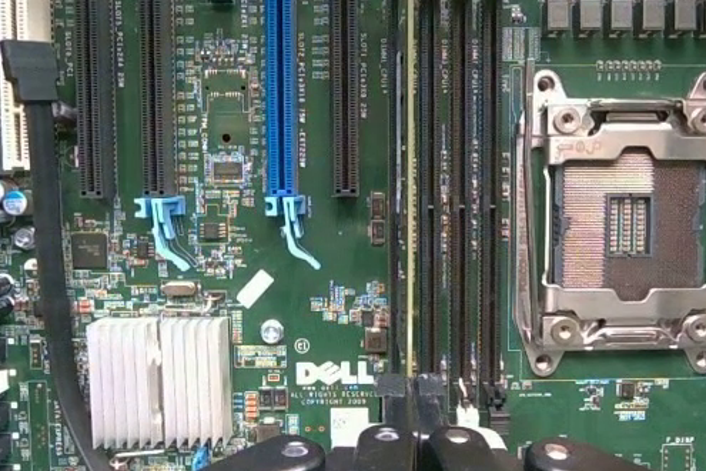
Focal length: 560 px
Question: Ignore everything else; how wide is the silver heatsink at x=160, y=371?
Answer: 4.5 centimeters

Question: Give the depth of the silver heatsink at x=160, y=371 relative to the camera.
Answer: 18.5 centimeters

